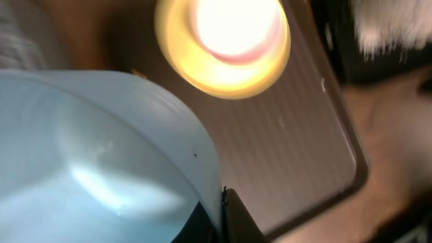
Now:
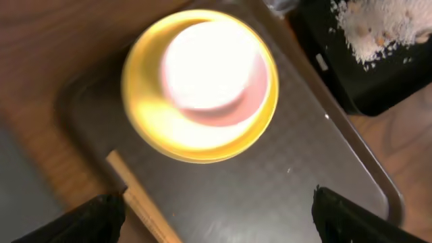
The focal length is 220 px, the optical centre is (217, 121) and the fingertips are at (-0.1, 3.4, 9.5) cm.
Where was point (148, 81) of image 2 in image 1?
[182, 22]
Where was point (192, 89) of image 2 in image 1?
[219, 34]
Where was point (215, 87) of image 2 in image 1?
[237, 36]
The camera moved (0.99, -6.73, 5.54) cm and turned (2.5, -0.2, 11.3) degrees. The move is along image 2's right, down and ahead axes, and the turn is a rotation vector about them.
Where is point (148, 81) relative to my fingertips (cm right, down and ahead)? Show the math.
Same point in image 1: (182, 22)
Lens distortion: small
Without the rotation = (182, 22) rotated by (-2.5, 0.2, -11.3) degrees = (166, 42)
Parallax in y = 42 - 81 = -39 px
Pixels from centre = 42 - 121 = -79 px
Depth = (focal length × move down - pixels from centre × move ahead) / parallax = (220 × (-6.73) - (-79) × 5.54) / (-39) = (-1480.6 - (-437.66)) / (-39) = -1042.94 / (-39) = 26.7 cm
Right of the camera ≈ -8.5 cm
Down from the camera ≈ -5.0 cm
Offset = (right, down, depth) - fingertips = (-8.5, -5.0, 26.7) - (-0.1, 3.4, 9.5) = (-8.4, -8.4, 17.2) cm
Between the fingers? no
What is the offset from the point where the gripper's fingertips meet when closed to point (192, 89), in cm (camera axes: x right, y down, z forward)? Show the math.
Same point in image 1: (219, 34)
Lens distortion: small
Without the rotation = (219, 34) rotated by (-2.5, 0.2, -11.3) degrees = (204, 46)
Parallax in y = 46 - 89 = -43 px
Pixels from centre = 46 - 121 = -75 px
Depth = (focal length × move down - pixels from centre × move ahead) / parallax = (220 × (-6.73) - (-75) × 5.54) / (-43) = (-1480.6 - (-415.5)) / (-43) = -1065.1 / (-43) = 24.8 cm
Right of the camera = (x - centre x) × depth / focal length = (192 - 217) × 24.8 / 220 = -2.8 cm
Down from the camera = (y - centre y) × depth / focal length = (89 - 121) × 24.8 / 220 = -3.6 cm
Offset = (right, down, depth) - fingertips = (-2.8, -3.6, 24.8) - (-0.1, 3.4, 9.5) = (-2.7, -7.0, 15.3) cm
Between the fingers? no
